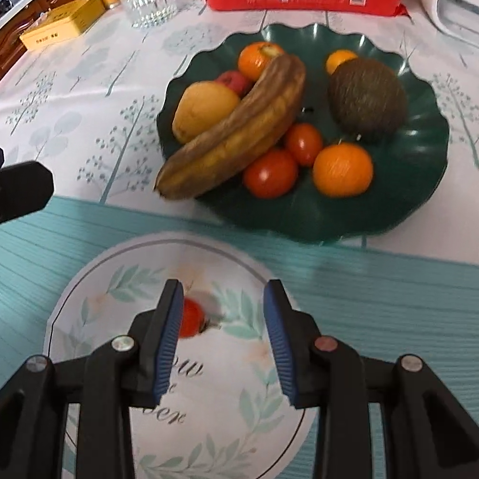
If a tool sweeps the small orange at (342,170) leftward in the camera image, does the small orange at (342,170) get closer to the brown banana?
=> yes
After a horizontal flip of the picture, would the brown banana sit further to the left or right than the small orange at (342,170)?
=> right
